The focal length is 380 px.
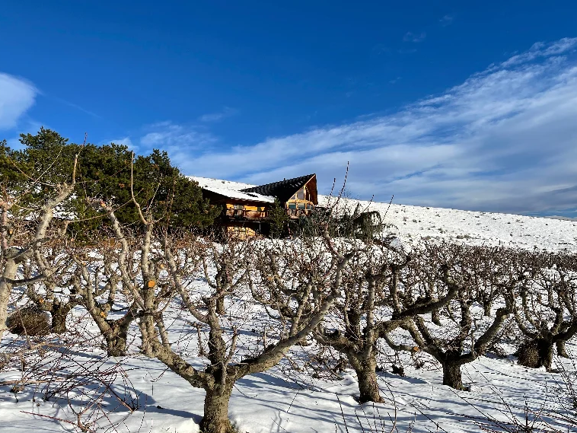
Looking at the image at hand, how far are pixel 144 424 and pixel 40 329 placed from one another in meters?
6.37

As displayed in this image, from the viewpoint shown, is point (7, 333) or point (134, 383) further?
point (7, 333)

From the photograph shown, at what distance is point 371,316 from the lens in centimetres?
675

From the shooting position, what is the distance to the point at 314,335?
6727 millimetres

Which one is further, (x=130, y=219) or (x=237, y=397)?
(x=130, y=219)

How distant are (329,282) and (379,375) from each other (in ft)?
15.1

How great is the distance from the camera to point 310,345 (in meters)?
11.2

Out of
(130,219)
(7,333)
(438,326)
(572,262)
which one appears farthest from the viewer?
(572,262)

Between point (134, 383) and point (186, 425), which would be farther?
point (134, 383)

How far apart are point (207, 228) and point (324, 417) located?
80.7 ft

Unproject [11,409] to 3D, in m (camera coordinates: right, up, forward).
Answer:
(-3.97, -2.77, 5.44)

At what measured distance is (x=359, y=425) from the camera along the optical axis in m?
5.81

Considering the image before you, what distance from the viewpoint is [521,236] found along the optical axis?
51.4 metres

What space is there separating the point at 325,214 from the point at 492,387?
7357 millimetres

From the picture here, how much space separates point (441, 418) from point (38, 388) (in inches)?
269

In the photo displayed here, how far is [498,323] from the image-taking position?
25.9 feet

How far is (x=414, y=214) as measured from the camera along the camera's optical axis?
62.6 metres

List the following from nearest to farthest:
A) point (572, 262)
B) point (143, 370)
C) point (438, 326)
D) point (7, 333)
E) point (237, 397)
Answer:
point (237, 397) → point (143, 370) → point (7, 333) → point (438, 326) → point (572, 262)

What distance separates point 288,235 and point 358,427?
27.0m

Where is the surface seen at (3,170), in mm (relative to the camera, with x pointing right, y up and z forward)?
(-12467, 1995, 16558)

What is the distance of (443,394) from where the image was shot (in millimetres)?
7687

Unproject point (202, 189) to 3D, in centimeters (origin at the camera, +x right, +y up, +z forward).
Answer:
(-779, 242, 3422)

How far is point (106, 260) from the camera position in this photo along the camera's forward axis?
1018 centimetres
